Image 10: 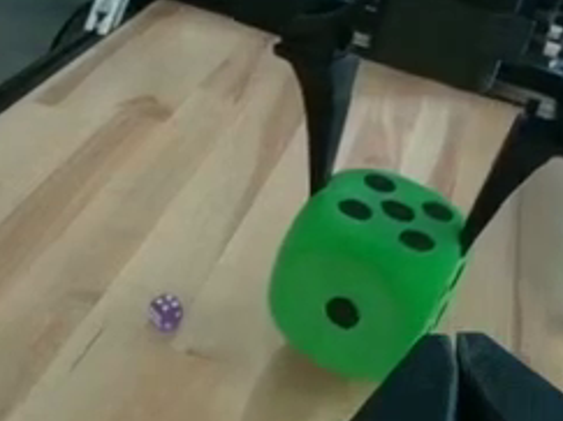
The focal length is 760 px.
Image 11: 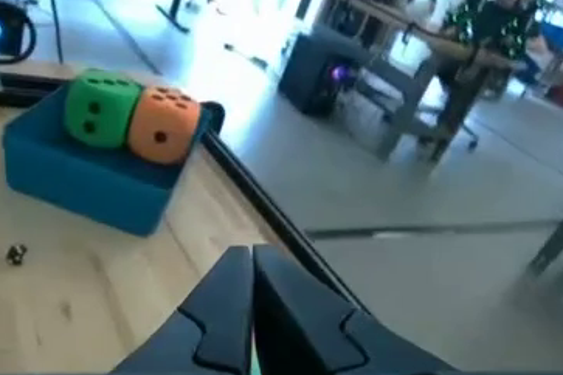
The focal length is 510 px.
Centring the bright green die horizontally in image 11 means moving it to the right.
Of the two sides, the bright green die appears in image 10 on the right.
